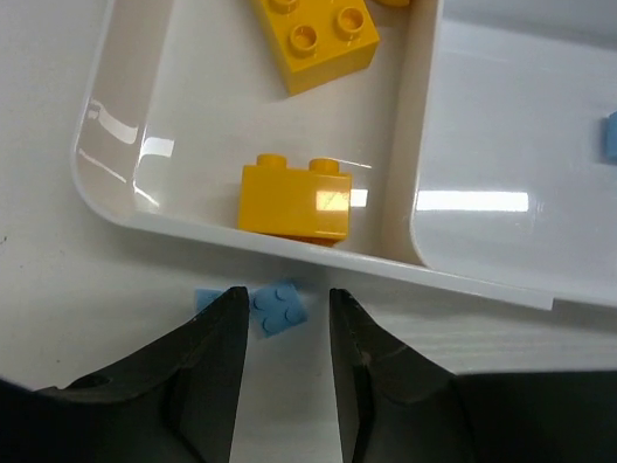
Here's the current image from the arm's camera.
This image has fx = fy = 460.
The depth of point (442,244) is 0.16 meters.
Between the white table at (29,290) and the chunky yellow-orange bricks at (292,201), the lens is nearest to the chunky yellow-orange bricks.
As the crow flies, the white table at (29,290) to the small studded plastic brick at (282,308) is 0.09 meters.
